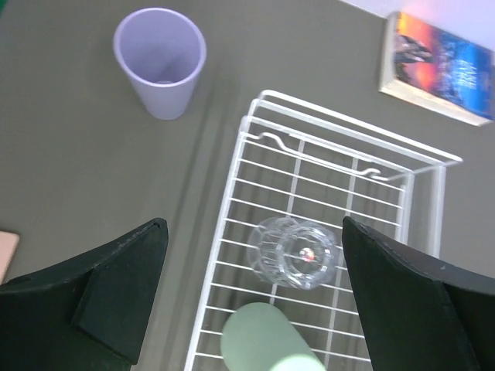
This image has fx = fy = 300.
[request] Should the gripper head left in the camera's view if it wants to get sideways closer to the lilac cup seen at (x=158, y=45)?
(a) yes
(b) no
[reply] (a) yes
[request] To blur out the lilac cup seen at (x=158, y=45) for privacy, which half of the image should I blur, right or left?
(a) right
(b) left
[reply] (b) left
